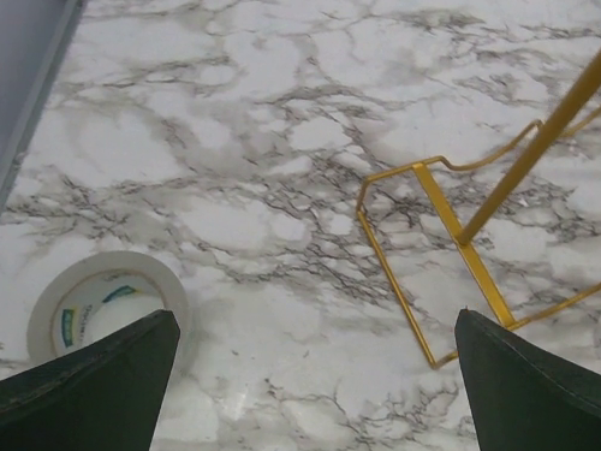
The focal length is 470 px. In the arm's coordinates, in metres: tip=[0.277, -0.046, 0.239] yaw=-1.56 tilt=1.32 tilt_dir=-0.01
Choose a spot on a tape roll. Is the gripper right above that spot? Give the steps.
Tape roll: at (111, 288)
Spot straight below the gripper: (311, 415)
Offset right in the image ~ -0.155 m
Offset up in the image ~ 0.090 m
Image right, in the arm's axes = (cos(yaw), sin(yaw)) = (cos(-1.56), sin(-1.56)) = (0.011, -1.000)
Image up, in the arm's axes = (-sin(yaw), cos(yaw)) = (1.000, 0.011)
Move = offset right * image right + offset up * image up = -0.155 * (0.011, -1.000) + 0.090 * (1.000, 0.011) = (0.088, 0.156) m
Goal = tip + move = (0.277, -0.046) + (0.088, 0.156) = (0.365, 0.110) m
Length of the move = sqrt(0.088**2 + 0.156**2) = 0.179 m
Lined up (within 0.02 m)? 0.179 >= 0.02, so no
